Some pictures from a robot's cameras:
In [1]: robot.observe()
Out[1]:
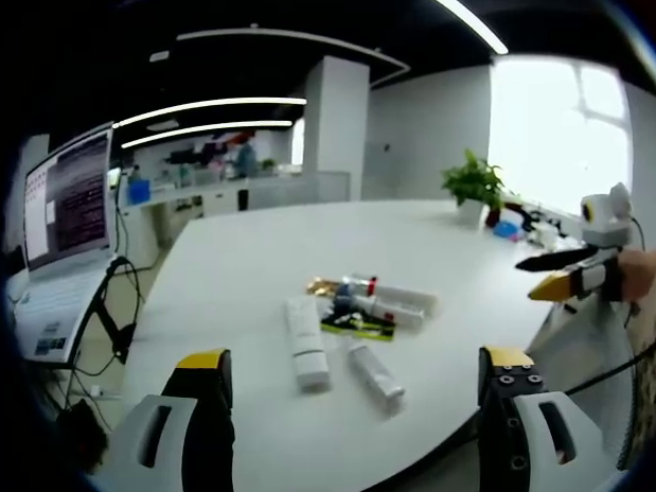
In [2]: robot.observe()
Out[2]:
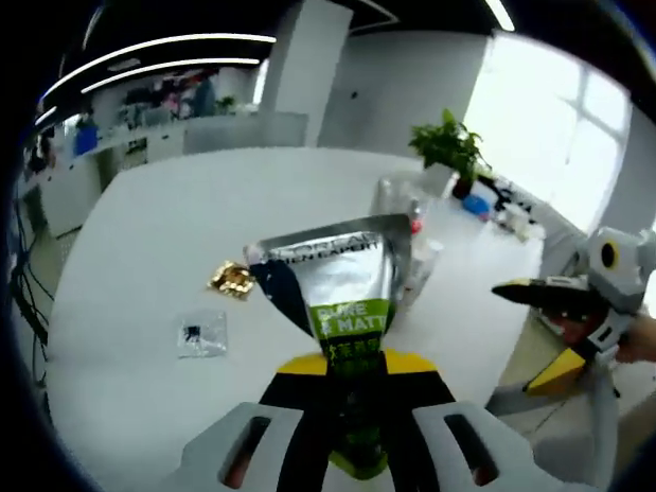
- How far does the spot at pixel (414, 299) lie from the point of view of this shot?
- About 27.0 cm.
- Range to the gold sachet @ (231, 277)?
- About 30.7 cm.
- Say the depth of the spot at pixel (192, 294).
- About 26.9 cm.
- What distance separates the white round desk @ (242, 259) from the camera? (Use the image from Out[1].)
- About 57.3 cm.
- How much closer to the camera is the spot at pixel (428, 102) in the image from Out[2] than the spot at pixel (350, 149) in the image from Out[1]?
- 79.7 cm.
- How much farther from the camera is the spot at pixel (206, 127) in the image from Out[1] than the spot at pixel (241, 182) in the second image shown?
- 395.6 cm.
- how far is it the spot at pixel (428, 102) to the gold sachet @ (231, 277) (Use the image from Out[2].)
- About 271.2 cm.
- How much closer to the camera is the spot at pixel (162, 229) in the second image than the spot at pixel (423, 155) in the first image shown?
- 231.0 cm.
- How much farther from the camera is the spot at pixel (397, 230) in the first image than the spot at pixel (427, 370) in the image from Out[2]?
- 75.5 cm.
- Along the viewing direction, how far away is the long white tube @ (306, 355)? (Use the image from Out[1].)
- About 25.4 cm.
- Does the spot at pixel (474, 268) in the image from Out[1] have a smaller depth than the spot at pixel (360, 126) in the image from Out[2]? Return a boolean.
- True
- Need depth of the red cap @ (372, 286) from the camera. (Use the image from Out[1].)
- About 38.9 cm.
